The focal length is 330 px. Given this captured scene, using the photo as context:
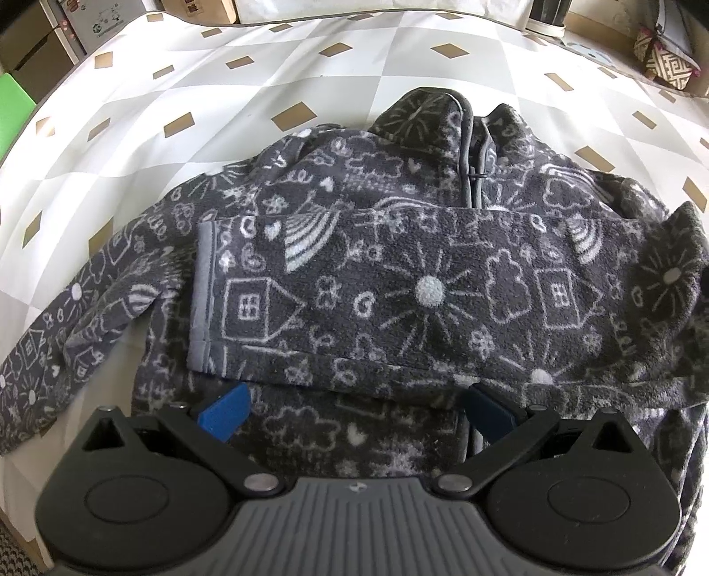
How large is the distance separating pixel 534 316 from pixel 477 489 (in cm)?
13.1

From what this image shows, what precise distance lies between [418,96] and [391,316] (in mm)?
184

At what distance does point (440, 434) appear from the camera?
0.150 metres

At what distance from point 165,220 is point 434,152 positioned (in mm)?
199

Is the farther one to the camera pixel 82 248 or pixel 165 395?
pixel 82 248

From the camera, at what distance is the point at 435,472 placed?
138mm

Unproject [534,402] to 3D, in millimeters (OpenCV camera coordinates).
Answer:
(87, 46, 143)

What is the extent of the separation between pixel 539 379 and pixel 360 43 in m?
0.501

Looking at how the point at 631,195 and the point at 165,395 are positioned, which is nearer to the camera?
the point at 165,395

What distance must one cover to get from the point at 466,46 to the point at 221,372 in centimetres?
51.5

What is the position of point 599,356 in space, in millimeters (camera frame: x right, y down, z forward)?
(139, 27, 153)

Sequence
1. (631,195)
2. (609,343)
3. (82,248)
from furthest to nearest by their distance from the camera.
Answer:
(82,248)
(631,195)
(609,343)

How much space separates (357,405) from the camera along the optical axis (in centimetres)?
16.4

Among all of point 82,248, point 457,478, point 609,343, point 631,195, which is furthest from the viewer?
point 82,248

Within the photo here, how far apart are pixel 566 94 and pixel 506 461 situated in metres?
0.488

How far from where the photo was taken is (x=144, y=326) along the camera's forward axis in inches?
7.72

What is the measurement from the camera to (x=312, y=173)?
0.214m

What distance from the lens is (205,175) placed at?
23.0 centimetres

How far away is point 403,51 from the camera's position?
355mm

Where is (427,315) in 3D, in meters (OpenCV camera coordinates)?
(0.036, 0.004, 0.170)

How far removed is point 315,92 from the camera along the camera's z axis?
1.102 ft

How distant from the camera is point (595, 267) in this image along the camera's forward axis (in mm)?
170
